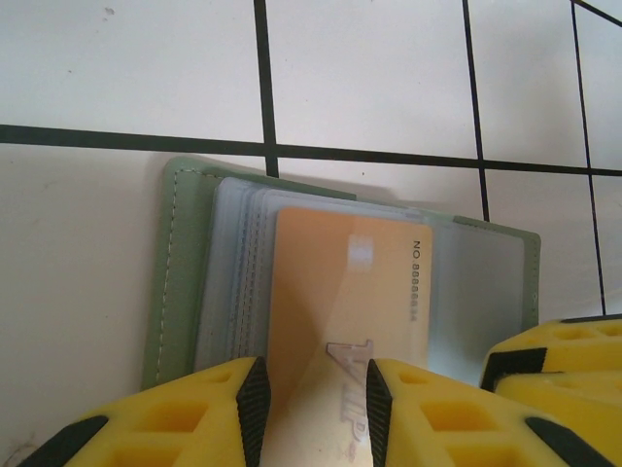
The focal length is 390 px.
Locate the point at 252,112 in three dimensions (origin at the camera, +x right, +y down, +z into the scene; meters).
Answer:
(-0.016, -0.035, 0.110)

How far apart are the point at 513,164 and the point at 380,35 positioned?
3.47 inches

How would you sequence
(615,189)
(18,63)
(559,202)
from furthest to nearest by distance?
(615,189)
(559,202)
(18,63)

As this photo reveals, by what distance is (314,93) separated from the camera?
4.79 inches

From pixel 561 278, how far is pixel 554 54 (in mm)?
119

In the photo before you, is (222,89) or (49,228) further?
(222,89)

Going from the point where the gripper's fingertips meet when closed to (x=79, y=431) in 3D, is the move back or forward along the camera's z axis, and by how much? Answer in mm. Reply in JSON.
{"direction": "back", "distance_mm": 33}

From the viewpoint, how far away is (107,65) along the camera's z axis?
91 mm

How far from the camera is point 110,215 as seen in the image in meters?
0.09

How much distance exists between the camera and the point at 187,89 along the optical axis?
10.1 cm

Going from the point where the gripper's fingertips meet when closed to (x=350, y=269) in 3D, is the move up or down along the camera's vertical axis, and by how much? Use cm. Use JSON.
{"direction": "up", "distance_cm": 2.5}

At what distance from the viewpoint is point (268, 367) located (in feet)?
0.31

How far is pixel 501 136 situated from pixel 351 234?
0.11 meters

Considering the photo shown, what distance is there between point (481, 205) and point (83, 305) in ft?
0.49

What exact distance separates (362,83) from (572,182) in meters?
0.14

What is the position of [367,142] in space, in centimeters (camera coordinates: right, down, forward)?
(2.0, -3.2, 13.2)

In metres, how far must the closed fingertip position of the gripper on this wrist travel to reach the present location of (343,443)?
0.03

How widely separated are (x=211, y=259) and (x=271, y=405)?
39 millimetres

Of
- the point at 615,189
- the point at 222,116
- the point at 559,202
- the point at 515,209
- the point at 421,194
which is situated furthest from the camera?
the point at 615,189

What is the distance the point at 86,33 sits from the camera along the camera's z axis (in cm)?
8.9

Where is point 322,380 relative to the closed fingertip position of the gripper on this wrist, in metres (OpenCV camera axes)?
(0.002, 0.004, 0.008)

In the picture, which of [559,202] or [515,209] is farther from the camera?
[559,202]

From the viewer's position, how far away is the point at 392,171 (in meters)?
0.14

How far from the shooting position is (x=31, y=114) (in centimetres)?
8.3

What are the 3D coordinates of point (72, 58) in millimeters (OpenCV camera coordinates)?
(-55, -41, 88)

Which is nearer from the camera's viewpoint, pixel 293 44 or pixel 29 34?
pixel 29 34

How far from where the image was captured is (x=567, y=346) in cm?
11.0
